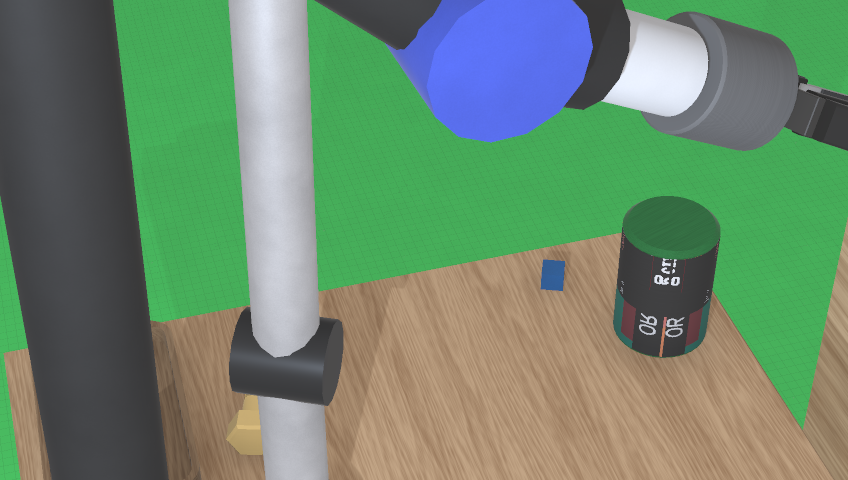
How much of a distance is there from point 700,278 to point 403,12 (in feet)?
1.95

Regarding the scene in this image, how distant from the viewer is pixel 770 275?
8.090 feet

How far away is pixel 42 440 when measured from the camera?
1.18 m

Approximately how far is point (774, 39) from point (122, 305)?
0.35 meters

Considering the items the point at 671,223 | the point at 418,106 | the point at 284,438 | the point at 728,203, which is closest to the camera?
the point at 284,438

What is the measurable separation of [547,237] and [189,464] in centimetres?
140.7

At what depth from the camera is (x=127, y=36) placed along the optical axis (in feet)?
9.78

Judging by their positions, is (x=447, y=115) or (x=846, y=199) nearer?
(x=447, y=115)

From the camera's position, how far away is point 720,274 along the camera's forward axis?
8.097 feet

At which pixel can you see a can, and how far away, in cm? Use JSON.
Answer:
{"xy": [665, 276], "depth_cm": 121.7}

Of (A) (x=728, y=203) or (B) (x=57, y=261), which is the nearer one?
(B) (x=57, y=261)

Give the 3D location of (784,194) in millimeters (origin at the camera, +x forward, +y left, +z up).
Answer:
(2618, -581, 73)

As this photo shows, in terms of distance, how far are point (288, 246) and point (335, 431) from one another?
1.008 feet

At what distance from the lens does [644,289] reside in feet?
4.04

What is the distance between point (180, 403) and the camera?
1.21m

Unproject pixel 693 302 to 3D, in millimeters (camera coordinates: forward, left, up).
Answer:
(1239, -205, -48)

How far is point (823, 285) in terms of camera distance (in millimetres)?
2448

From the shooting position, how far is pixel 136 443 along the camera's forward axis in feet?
2.66
